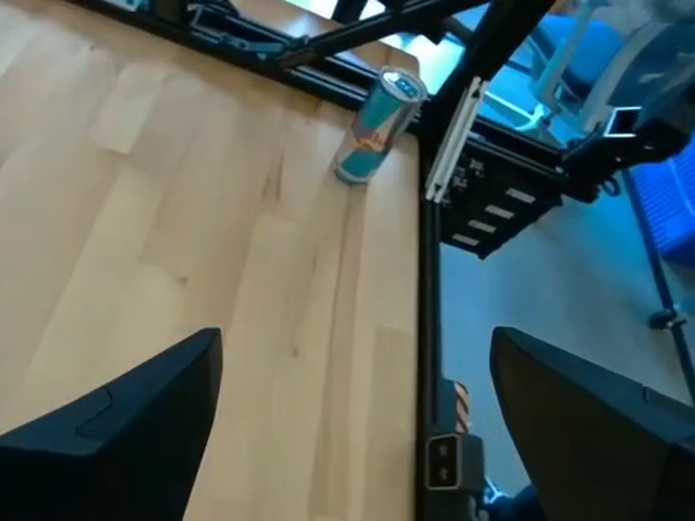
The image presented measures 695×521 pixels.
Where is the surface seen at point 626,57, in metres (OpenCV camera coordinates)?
(0.925, -0.679, 1.642)

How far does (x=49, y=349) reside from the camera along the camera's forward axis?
342 millimetres

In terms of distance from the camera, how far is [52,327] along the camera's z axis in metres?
0.351

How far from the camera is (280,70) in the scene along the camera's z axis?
0.582 m

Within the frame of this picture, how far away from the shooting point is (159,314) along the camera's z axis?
391mm

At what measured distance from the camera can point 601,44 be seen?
182.4 cm

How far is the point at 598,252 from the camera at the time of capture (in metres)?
2.103

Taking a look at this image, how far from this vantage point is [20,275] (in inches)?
14.12

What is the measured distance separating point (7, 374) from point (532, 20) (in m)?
0.588

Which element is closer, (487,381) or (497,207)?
(497,207)

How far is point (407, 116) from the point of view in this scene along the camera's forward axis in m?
0.480

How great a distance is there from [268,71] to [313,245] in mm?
246

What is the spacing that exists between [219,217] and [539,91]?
1629 mm

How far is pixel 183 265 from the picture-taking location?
42.2 cm

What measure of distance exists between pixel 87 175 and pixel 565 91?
1746mm

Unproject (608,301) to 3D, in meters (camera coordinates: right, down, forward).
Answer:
(1.047, 0.167, 1.973)

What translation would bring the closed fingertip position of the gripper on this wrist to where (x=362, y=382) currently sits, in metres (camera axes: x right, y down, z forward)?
(0.012, 0.095, 0.332)

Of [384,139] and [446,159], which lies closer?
[384,139]

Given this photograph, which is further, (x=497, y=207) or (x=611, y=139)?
(x=497, y=207)

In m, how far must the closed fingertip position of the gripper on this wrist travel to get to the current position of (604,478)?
0.054

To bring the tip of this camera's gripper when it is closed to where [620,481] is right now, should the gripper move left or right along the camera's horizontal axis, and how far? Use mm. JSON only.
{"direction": "right", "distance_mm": 38}

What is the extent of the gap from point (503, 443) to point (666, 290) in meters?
1.234

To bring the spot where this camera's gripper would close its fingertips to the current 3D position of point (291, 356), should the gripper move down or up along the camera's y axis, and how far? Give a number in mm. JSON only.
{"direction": "down", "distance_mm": 67}

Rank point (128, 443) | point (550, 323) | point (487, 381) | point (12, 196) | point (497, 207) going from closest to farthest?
point (128, 443) → point (12, 196) → point (497, 207) → point (487, 381) → point (550, 323)

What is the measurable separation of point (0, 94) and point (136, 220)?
0.188 meters

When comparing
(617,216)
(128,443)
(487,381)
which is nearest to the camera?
(128,443)

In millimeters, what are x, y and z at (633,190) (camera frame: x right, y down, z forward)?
(1475, -364, 2551)
